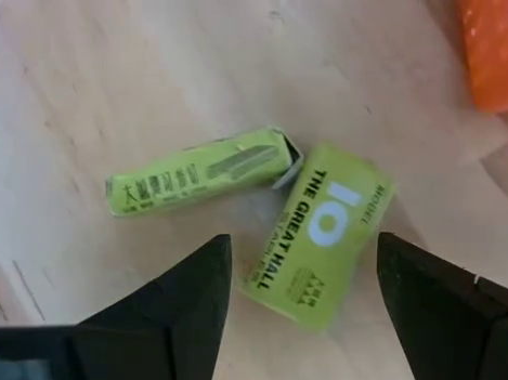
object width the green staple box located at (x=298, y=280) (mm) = 27
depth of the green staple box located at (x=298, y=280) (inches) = 4.2
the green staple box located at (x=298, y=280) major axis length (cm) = 5.3
